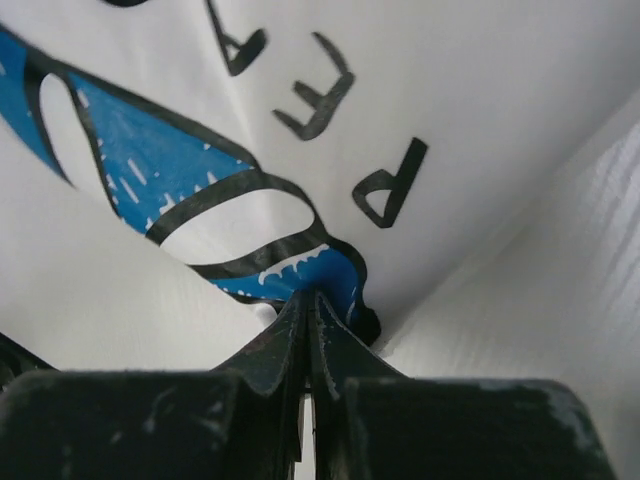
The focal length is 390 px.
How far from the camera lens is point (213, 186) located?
137 mm

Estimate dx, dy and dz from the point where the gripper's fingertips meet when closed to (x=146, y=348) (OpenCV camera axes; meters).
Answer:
(-0.106, 0.046, 0.097)

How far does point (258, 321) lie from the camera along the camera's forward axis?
0.595 feet

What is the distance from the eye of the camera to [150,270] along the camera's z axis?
204mm

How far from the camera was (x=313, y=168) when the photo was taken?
12.3cm

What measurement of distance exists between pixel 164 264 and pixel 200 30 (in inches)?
4.52

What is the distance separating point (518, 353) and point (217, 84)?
0.13 meters

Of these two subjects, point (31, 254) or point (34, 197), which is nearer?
point (34, 197)

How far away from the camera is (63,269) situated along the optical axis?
0.825 ft

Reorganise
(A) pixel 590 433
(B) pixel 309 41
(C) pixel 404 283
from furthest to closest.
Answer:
1. (C) pixel 404 283
2. (B) pixel 309 41
3. (A) pixel 590 433

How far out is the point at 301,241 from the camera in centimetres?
13.6

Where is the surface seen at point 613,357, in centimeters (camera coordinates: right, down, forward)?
(8.4, 3.3, 11.1)

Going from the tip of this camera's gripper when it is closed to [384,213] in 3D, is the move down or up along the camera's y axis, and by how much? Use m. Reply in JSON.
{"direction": "up", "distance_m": 0.029}

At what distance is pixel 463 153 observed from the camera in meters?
0.10

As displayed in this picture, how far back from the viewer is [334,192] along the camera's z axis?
12.4cm

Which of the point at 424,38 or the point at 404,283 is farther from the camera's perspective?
the point at 404,283

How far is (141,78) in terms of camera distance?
0.428 ft

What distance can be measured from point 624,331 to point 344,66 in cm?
10.6

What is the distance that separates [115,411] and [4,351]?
1.611ft

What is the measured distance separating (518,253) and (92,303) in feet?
0.83

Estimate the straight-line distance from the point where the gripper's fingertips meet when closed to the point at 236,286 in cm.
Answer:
3.0

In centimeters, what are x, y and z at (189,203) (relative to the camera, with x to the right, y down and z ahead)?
(-4.8, -1.5, 14.4)

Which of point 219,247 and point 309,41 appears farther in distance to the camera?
point 219,247

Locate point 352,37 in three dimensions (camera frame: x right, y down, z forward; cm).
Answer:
(0.9, -5.4, 10.3)

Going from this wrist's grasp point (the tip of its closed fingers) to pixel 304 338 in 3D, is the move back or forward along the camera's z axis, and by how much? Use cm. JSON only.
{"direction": "back", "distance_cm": 5.1}

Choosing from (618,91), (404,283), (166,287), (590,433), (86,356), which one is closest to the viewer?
(590,433)

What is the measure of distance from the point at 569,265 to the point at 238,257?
0.11m
